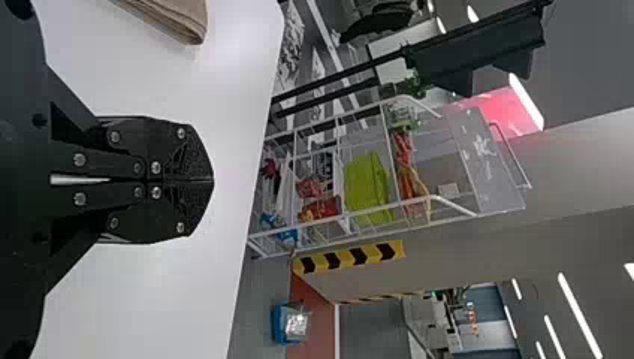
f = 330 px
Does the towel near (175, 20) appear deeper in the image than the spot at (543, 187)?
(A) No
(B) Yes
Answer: (A) No
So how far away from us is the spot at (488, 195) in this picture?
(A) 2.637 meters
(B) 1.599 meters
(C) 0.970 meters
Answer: (B) 1.599 meters
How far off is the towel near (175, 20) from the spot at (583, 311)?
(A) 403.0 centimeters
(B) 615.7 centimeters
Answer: (B) 615.7 centimeters
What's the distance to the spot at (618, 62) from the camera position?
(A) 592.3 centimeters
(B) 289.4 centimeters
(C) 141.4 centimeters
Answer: (B) 289.4 centimeters
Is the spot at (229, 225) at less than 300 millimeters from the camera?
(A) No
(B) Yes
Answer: (A) No
